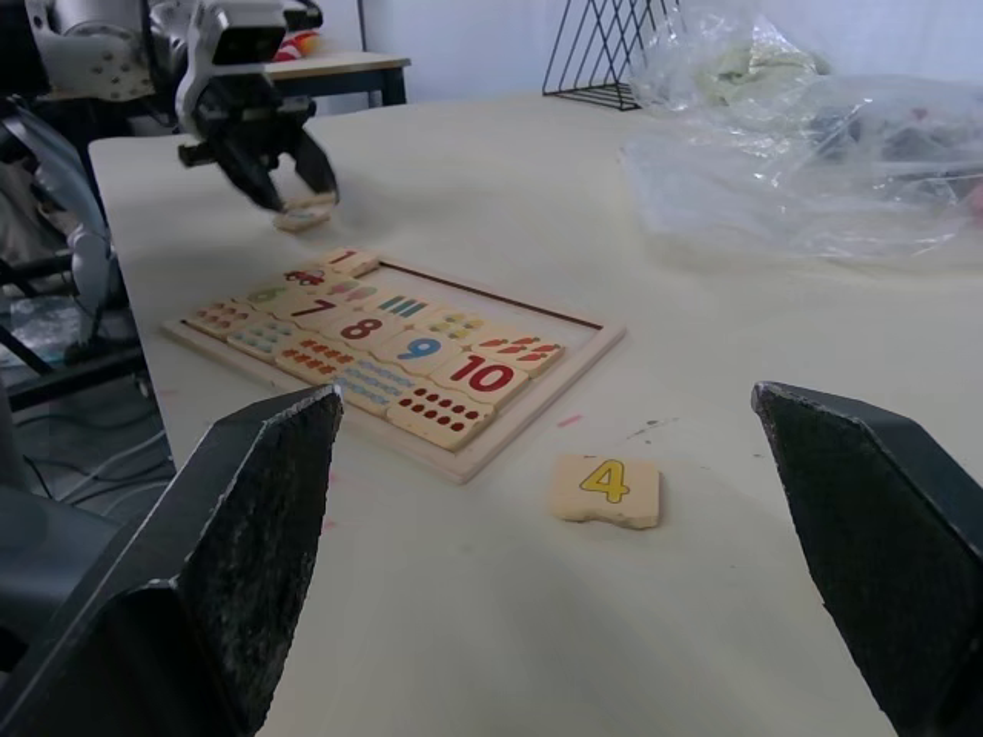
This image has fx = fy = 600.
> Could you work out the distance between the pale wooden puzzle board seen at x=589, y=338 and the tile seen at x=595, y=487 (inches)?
4.1 inches
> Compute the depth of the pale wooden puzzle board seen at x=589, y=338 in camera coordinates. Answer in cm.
28.7 centimeters
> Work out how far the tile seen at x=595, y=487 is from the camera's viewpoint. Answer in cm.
19.8 centimeters
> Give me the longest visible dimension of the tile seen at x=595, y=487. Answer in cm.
3.5 centimeters
